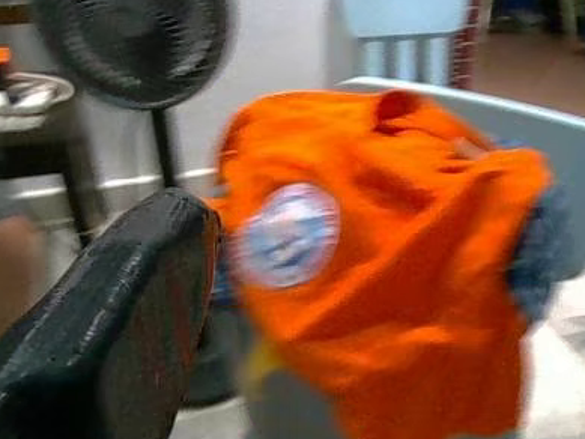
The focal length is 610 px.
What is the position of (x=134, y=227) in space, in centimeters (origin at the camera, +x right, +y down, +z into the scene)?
(-2.0, 0.1, 8.3)

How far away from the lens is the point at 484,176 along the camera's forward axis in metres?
0.402

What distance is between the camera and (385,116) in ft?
1.846

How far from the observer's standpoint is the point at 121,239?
0.079 meters

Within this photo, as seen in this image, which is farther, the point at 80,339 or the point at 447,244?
the point at 447,244

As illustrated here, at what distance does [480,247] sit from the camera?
1.261ft

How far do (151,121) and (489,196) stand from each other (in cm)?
68.1

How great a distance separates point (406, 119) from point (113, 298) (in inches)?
20.34

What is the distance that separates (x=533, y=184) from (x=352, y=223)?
12.2cm

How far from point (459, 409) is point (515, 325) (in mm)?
69

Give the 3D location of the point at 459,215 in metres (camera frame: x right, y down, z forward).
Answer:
(0.111, -0.002, 0.398)

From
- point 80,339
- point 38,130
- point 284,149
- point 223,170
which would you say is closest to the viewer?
point 80,339

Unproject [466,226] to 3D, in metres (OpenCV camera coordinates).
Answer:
(0.116, 0.005, 0.397)

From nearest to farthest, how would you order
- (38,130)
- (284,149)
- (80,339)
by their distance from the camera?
(80,339) → (284,149) → (38,130)

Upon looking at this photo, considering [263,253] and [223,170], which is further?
[223,170]

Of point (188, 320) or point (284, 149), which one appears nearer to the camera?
point (188, 320)

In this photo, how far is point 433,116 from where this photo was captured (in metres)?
0.546

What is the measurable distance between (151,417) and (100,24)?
2.687 ft

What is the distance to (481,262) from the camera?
379 mm

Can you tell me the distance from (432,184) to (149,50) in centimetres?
52.5

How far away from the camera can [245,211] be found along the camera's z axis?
18.77 inches

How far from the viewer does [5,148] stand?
1071 millimetres

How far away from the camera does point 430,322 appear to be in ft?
1.277
